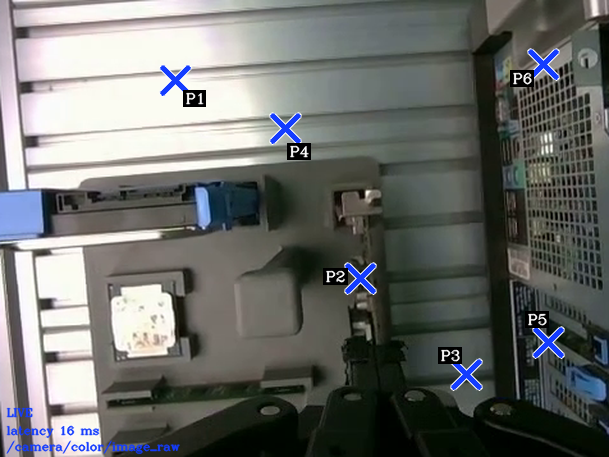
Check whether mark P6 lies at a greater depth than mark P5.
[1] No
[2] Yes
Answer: [1]
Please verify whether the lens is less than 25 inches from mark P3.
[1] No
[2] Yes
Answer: [2]
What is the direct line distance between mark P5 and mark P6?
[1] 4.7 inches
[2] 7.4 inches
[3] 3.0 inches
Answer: [2]
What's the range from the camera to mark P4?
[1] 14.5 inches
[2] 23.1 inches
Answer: [1]
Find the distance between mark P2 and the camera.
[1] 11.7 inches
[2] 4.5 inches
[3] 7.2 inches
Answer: [1]
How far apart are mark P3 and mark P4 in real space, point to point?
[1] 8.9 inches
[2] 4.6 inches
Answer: [1]
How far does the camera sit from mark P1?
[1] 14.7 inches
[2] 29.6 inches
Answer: [1]
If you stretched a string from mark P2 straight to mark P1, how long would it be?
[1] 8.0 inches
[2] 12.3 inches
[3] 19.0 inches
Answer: [1]
